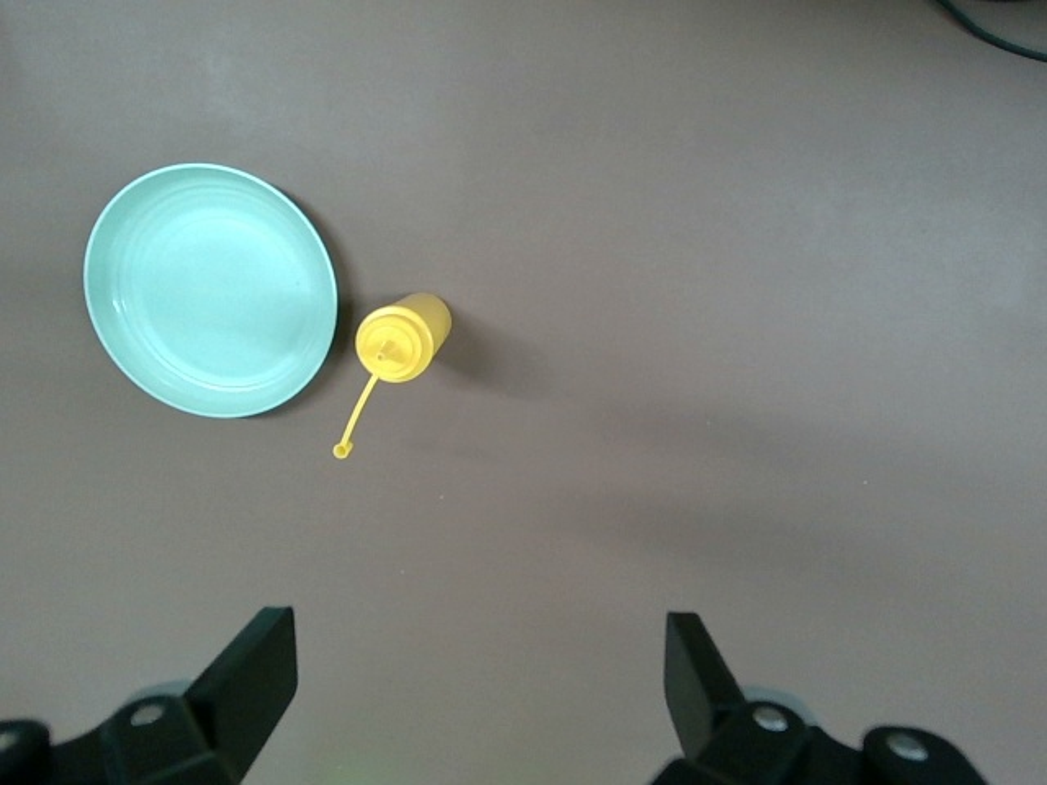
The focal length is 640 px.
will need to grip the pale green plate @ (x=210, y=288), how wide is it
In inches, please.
It's about 7.9 inches across.

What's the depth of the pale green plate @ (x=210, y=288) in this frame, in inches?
About 20.2 inches from the camera.

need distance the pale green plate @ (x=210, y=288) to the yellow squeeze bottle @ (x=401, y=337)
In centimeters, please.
22.8 centimeters or so.

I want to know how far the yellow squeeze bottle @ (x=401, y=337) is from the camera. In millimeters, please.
Its depth is about 385 millimeters.

